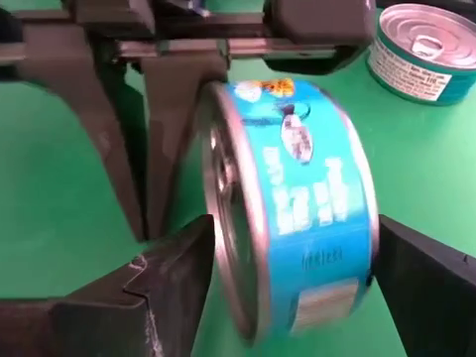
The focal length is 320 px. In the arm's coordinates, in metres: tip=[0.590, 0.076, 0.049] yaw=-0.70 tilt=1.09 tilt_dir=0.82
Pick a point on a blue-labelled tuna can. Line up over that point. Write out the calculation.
Blue-labelled tuna can: pixel (294, 207)
Going straight down, the gripper lands at: (299, 230)
Offset right in the picture ≈ -0.008 m
Offset up in the picture ≈ -0.013 m (measured in the arm's xy plane; from this camera angle, the point appears above the landing spot)
Picture right, in the arm's axes = (cos(yaw), sin(yaw)) = (cos(-0.70), sin(-0.70)) = (0.765, -0.644)
Picture up, in the arm's axes = (-sin(yaw), cos(yaw)) = (0.644, 0.765)
Move = offset right * picture right + offset up * picture up = -0.008 * (0.765, -0.644) + (-0.013) * (0.644, 0.765) = (-0.014, -0.005) m
Target = tip + move = (0.590, 0.076) + (-0.014, -0.005) = (0.576, 0.071) m
Length of the move = sqrt((-0.014)^2 + (-0.005)^2) = 0.015 m
Lined up before the move (within 0.02 m)? 0.015 < 0.02, so yes
